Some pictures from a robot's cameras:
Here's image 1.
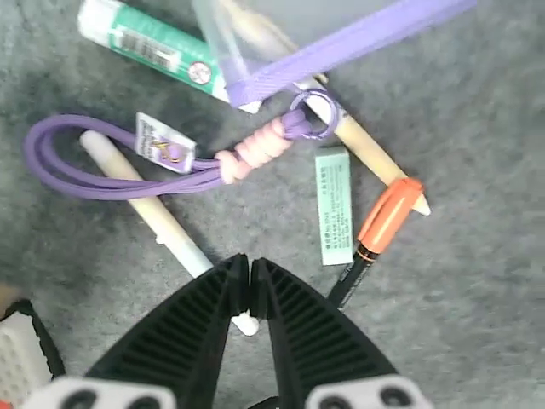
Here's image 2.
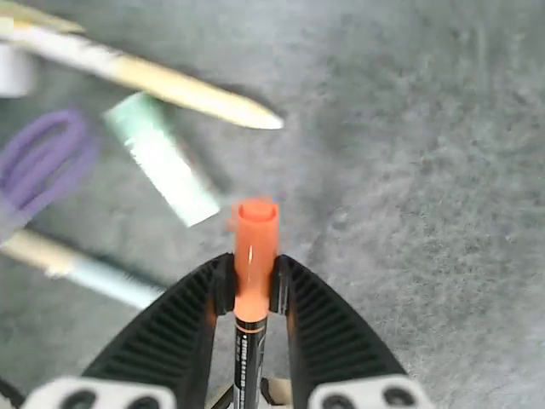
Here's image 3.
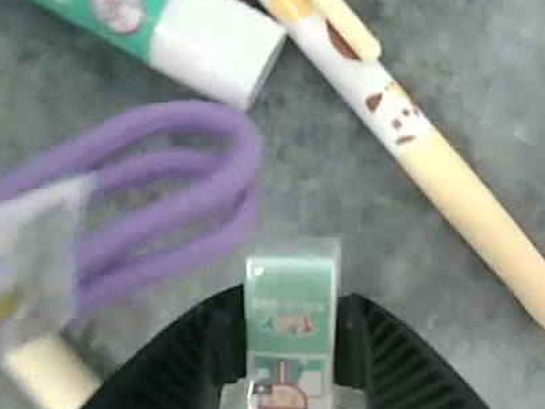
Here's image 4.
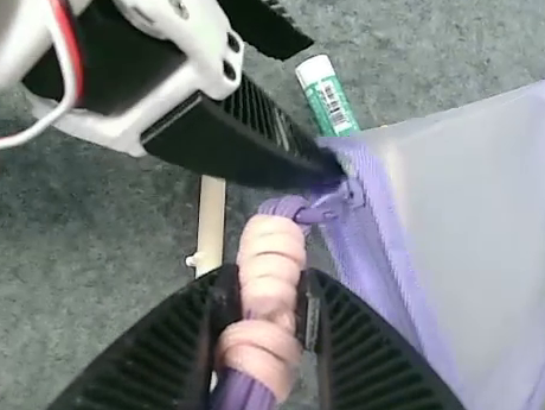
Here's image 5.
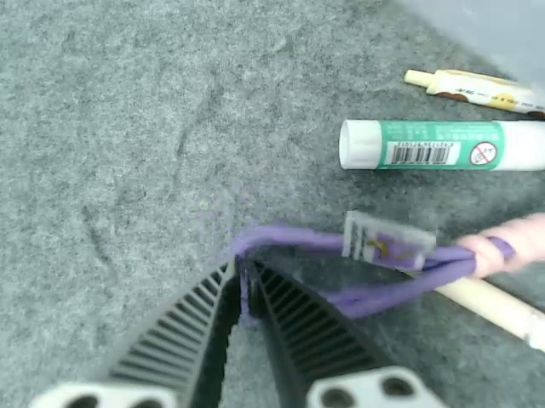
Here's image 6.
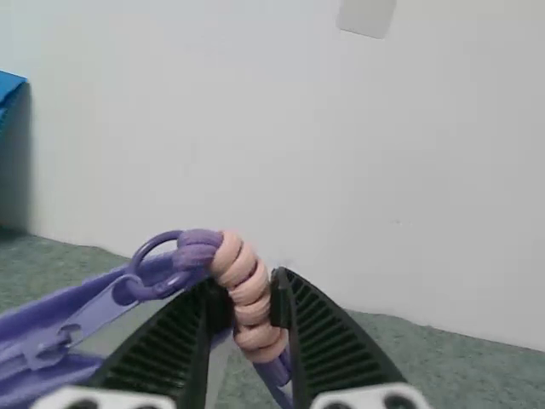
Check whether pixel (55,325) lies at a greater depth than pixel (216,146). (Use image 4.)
yes

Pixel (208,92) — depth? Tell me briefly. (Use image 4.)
Pixel (208,92) is at a depth of 12.1 cm.

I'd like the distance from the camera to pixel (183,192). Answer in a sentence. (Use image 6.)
The estimated depth of pixel (183,192) from the camera is 49.1 cm.

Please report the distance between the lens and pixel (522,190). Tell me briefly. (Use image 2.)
Measured from the camera, pixel (522,190) is 18.4 cm away.

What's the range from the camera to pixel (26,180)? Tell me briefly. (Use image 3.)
Pixel (26,180) lies at roughly 14.4 cm from the camera.

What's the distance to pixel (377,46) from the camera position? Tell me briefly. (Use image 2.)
Along the camera's viewing axis, pixel (377,46) is 15.8 cm out.

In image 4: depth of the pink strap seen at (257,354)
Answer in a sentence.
From where the picture was taken, the pink strap seen at (257,354) is about 11.5 cm away.

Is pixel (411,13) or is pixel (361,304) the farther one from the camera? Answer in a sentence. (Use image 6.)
Between pixel (361,304) and pixel (411,13), the one that lies farther from the camera is pixel (361,304).

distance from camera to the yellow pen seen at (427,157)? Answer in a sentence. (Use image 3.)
The camera depth at the yellow pen seen at (427,157) is 12.9 cm.

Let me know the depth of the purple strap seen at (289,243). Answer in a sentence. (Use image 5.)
Seen from the camera, the purple strap seen at (289,243) lies at a depth of 15.5 cm.

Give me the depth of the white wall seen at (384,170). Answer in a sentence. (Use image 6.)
Along the camera's viewing axis, the white wall seen at (384,170) is 45.4 cm out.

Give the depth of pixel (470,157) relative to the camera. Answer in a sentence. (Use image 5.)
The estimated depth of pixel (470,157) from the camera is 15.1 cm.

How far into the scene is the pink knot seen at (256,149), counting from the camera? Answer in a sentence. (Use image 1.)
Along the camera's viewing axis, the pink knot seen at (256,149) is 18.3 cm out.

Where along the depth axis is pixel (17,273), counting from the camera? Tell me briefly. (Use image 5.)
The camera depth at pixel (17,273) is 15.8 cm.

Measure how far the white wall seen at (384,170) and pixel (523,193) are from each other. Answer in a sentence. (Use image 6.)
Measured in 3D, the distance from the white wall seen at (384,170) to pixel (523,193) is 15.5 cm.

